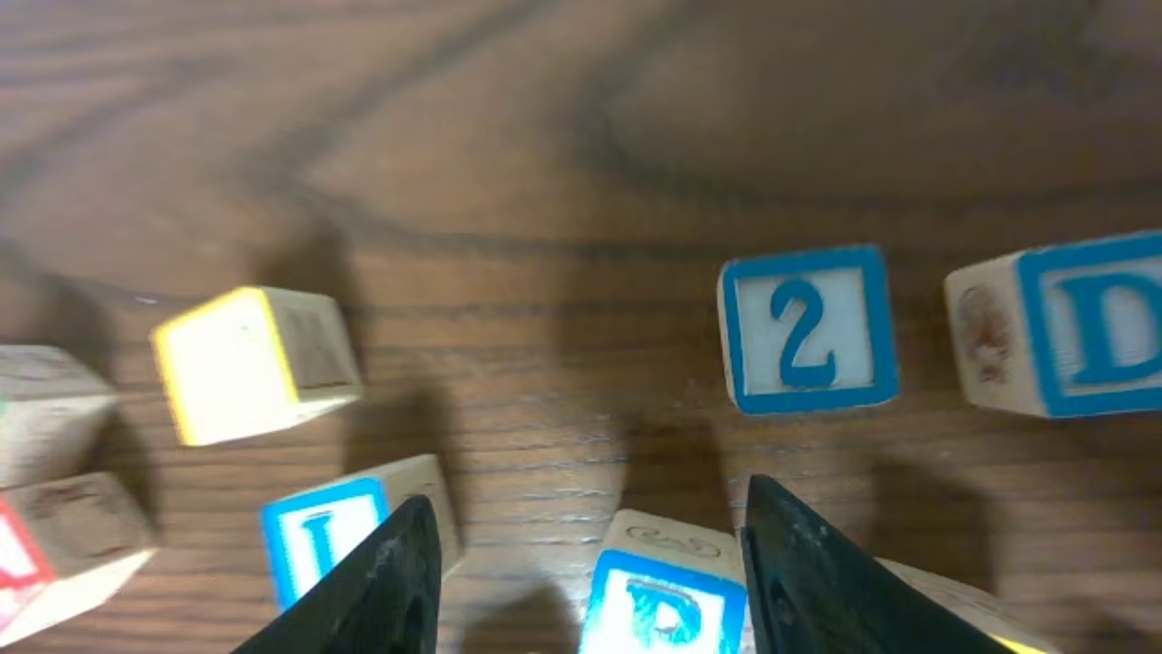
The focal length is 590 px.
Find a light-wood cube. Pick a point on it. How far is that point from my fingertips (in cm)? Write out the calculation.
Where the fingertips would meet: at (574, 541), depth ≈ 9.5 cm
Light-wood cube: at (78, 542), depth ≈ 15.5 cm
Forward = object depth - fingertip depth = 15.5 - 9.5 = 6.0 cm
Right of the fingertips ≈ -13.1 cm
Down from the fingertips ≈ 2.3 cm
Total distance = √(forward² + right² + down²) = √(6.0² + (-13.1)² + 2.3²) = 14.6 cm
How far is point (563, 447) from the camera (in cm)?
15.1
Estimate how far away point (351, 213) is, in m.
0.166
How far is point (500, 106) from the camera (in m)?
0.160
